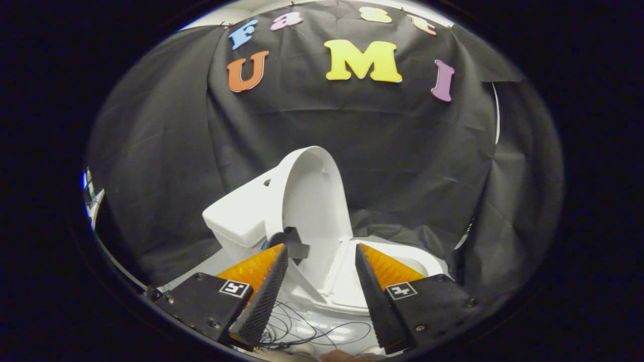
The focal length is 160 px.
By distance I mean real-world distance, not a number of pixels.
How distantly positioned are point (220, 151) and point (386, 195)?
1.235 m

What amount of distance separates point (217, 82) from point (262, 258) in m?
1.252

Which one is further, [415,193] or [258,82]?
[415,193]

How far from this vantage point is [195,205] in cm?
84.8

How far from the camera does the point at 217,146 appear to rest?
94.2 centimetres

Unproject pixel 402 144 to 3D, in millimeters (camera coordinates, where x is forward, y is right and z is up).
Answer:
(857, 450, 268)

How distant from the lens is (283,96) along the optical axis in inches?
30.96

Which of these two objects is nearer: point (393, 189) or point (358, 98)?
point (358, 98)

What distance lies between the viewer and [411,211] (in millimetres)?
1072

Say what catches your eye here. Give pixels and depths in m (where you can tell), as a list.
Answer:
- white tank [239,218]
- small white toilet [353,281]: 0.393 m

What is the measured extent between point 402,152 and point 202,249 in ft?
4.940

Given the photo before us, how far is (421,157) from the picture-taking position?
877mm

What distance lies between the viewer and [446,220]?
902mm

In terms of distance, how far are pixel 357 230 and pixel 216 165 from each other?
1277 millimetres

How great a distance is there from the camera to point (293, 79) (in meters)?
0.720

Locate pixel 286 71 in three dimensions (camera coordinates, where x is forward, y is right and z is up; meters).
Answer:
(0.692, -0.231, 0.741)

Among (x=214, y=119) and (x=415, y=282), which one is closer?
(x=415, y=282)

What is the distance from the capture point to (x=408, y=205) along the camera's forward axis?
1064 mm
